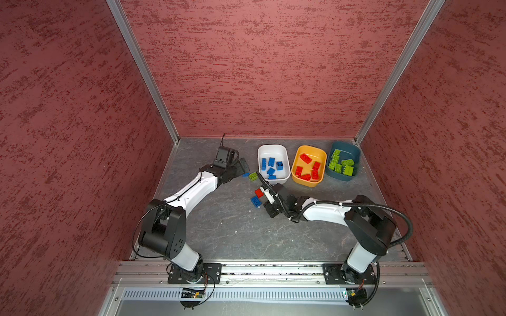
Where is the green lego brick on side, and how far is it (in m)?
(348, 170), 1.044 m
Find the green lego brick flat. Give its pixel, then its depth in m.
(348, 162), 1.096 m
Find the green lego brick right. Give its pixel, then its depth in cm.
(336, 156), 110.7 cm
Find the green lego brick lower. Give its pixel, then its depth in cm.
(335, 160), 108.2 cm
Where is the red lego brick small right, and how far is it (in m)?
(304, 157), 1.122 m
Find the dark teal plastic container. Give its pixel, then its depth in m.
(343, 158), 1.092 m
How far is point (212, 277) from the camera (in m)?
0.739
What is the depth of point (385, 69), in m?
0.927
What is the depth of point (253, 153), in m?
1.164
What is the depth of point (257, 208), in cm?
93.5
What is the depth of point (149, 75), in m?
0.924
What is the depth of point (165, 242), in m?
0.450
